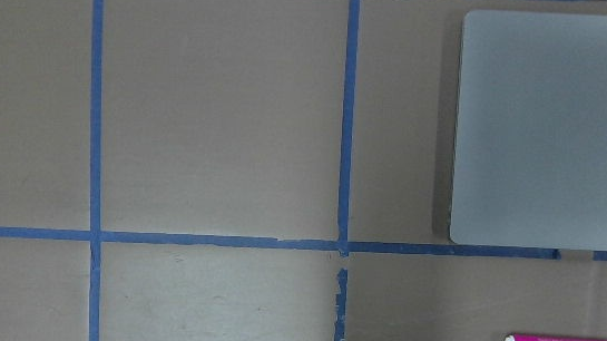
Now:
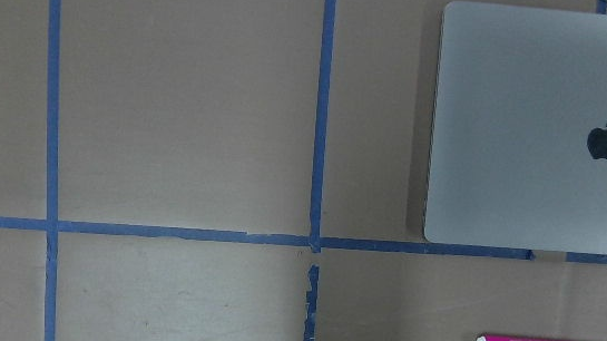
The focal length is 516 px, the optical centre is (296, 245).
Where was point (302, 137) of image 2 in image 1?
[329, 146]
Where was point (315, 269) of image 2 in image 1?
[344, 272]
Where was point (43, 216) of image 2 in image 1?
[87, 227]
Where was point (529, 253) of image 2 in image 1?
[556, 252]
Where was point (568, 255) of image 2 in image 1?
[595, 254]
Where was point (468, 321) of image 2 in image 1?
[496, 321]
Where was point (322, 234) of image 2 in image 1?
[350, 238]
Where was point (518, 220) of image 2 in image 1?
[543, 220]
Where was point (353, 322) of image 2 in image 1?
[382, 324]
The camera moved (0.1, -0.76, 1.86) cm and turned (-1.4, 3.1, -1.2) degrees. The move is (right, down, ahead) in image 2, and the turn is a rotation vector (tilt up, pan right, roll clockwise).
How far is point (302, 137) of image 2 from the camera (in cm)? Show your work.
Match in image 1: (329, 146)
Lens distortion: small
With the camera's turn undone = (329, 146) rotated by (1.4, -3.1, 1.2) degrees = (303, 134)
Shift in y = 134 − 137 = -3 px, too small to triangulate
Depth by eye ≈ 46.8 cm
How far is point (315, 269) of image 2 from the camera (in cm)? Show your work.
Match in image 1: (344, 272)
Lens distortion: small
With the camera's turn undone = (344, 272) rotated by (1.4, -3.1, 1.2) degrees = (315, 260)
Shift in y = 260 − 269 = -9 px, too small to triangulate
Depth by eye ≈ 48.0 cm
